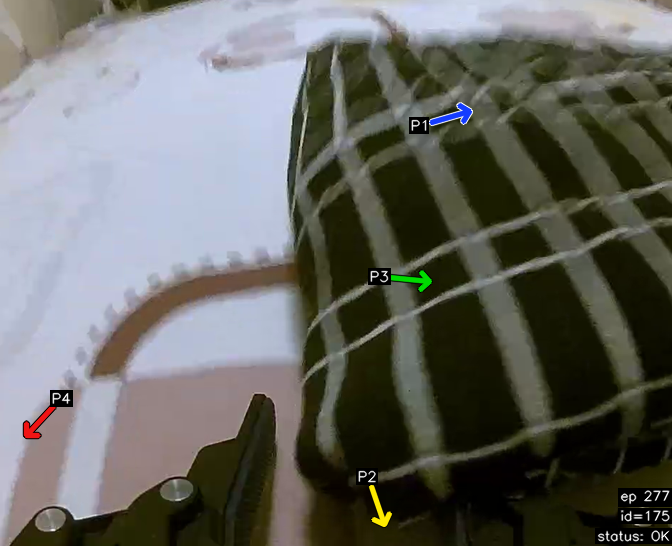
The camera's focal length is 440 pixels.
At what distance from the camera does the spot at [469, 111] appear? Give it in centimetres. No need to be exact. Depth: 13 centimetres.
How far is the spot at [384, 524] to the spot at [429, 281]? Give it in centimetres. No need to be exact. I get 7 centimetres.
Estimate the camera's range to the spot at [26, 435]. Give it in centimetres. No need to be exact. Depth: 14 centimetres.
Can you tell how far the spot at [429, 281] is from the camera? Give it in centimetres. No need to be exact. Approximately 9 centimetres.
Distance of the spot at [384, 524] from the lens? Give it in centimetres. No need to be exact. About 11 centimetres.
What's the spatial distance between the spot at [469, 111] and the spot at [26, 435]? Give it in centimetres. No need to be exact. Roughly 21 centimetres in a straight line.
